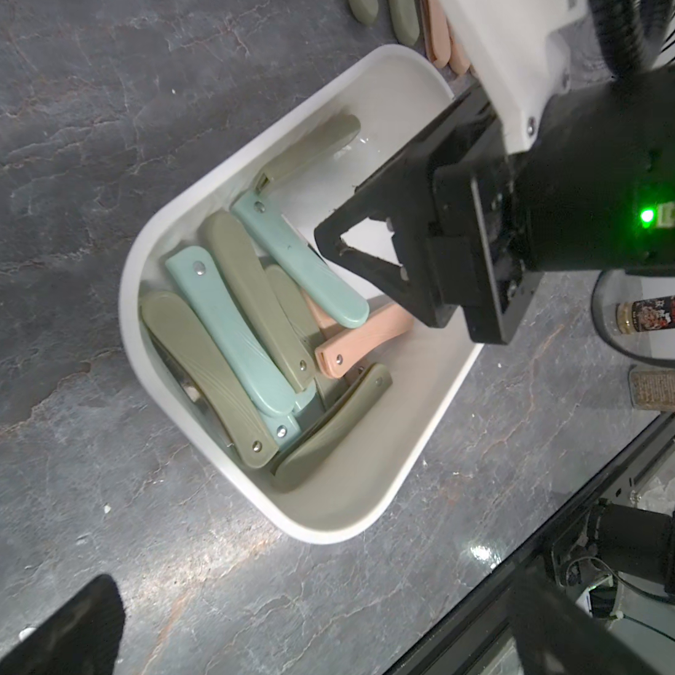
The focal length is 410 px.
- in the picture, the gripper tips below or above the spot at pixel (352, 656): above
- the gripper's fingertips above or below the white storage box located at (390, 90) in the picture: below
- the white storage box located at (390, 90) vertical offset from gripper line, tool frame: 11.1 cm up
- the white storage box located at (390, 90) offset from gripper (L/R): 4.8 cm to the right
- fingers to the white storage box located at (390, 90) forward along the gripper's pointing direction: 23.6 cm
